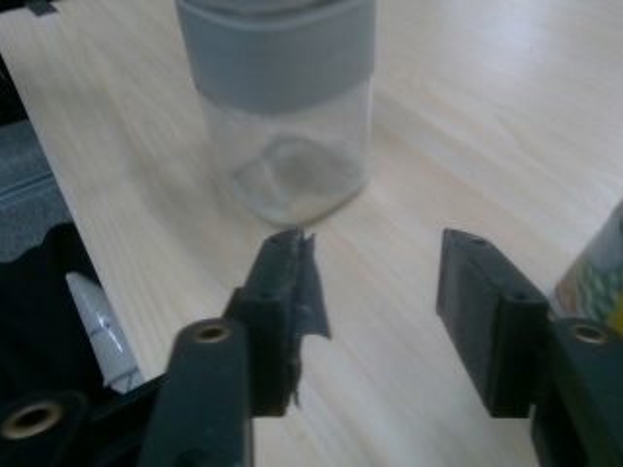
The range from the camera to point (596, 148) is 25.7 cm.
Between point (366, 230) and point (528, 34), the one more in the foreground is point (366, 230).
Point (425, 442) appears at a camera distance of 14.9 cm.
The distance from the camera to point (549, 150) is 25.7 cm.
